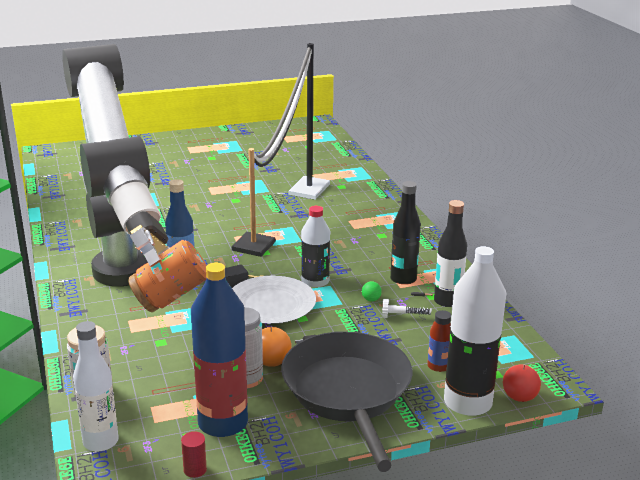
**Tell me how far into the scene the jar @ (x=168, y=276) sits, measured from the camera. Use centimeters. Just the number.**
152

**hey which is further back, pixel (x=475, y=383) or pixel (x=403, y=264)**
pixel (x=403, y=264)

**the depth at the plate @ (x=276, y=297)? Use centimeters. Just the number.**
196

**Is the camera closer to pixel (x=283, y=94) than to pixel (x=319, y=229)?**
No.

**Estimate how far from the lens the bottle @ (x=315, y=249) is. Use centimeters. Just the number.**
196

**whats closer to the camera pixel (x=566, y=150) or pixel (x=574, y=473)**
pixel (x=574, y=473)

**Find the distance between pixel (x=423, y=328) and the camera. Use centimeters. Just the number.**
187

